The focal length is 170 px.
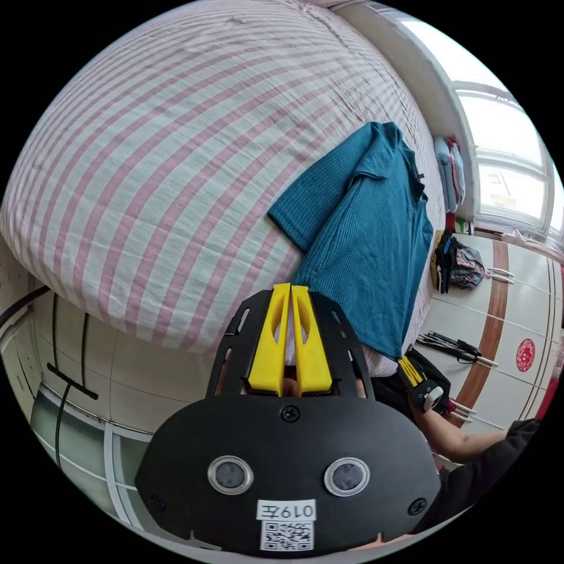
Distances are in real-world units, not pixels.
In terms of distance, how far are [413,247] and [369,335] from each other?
491mm

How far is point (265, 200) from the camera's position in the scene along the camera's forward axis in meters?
0.227

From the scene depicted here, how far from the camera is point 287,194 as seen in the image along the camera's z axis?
238 mm

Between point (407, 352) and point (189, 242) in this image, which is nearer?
point (189, 242)

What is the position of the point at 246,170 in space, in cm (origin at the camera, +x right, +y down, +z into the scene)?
(-5.3, -16.6, 19.8)

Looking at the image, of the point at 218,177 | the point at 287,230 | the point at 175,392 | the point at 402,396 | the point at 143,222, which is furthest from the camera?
the point at 402,396

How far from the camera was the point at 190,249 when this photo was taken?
0.179 m

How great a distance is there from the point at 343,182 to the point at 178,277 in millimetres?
349

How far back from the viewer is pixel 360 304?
1.361 feet

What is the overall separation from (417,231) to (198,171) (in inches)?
34.14

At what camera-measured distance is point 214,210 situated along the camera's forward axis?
18.6 cm

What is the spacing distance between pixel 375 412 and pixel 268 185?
0.900ft

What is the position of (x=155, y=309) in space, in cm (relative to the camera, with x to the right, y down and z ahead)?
(-16.0, 2.8, 17.0)

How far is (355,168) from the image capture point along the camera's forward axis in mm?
300

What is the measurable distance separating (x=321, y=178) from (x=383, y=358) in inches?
32.09

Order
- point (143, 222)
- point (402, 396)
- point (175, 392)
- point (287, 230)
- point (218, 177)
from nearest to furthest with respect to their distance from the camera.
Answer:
point (143, 222) → point (218, 177) → point (287, 230) → point (175, 392) → point (402, 396)

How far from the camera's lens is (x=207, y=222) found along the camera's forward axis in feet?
0.605

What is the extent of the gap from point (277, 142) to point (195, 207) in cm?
17.6

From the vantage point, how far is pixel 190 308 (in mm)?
194

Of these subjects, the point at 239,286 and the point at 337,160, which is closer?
the point at 239,286

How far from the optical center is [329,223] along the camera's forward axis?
27.8 centimetres

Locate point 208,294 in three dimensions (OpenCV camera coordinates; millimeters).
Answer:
(-98, 10, 204)

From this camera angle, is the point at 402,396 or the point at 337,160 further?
the point at 402,396
